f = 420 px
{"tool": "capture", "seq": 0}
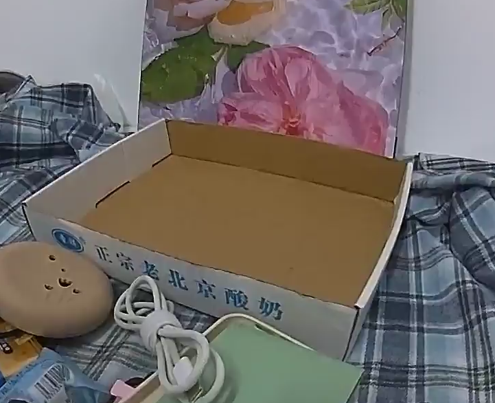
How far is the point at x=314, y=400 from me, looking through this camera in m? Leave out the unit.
0.158
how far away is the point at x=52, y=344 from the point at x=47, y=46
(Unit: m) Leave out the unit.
0.565
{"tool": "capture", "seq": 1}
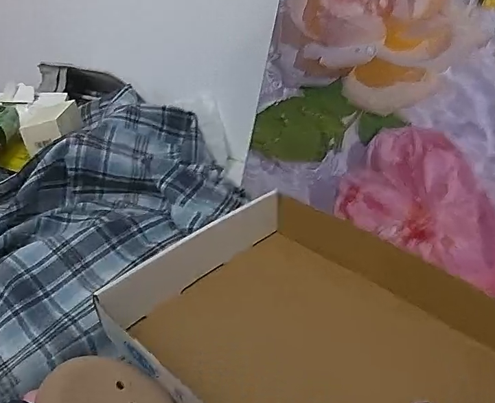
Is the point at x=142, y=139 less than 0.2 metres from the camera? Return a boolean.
False
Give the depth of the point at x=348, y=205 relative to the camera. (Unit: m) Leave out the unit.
0.386
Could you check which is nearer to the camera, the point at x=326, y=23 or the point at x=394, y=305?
point at x=394, y=305
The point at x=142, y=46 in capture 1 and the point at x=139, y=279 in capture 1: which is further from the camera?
point at x=142, y=46 in capture 1
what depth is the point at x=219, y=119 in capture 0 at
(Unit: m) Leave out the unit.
0.459
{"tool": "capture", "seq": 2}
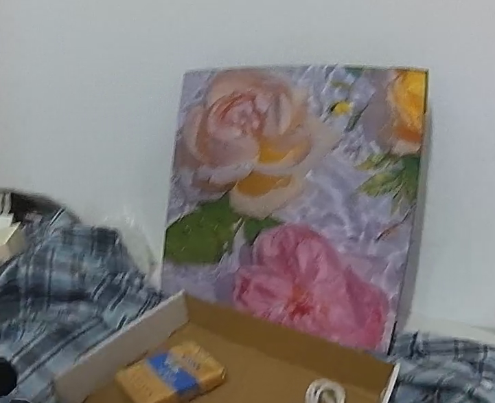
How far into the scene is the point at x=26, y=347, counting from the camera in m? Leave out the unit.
0.393
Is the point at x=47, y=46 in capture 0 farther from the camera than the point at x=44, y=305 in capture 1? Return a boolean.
True
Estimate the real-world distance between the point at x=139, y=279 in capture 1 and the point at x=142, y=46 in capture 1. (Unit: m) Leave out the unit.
0.449
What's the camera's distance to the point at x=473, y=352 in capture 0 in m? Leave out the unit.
0.201
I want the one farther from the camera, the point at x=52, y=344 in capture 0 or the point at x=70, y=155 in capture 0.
point at x=70, y=155 in capture 0
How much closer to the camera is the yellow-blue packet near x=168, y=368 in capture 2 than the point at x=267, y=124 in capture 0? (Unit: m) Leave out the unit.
0.086
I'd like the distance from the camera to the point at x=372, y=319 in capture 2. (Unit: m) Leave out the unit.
0.405
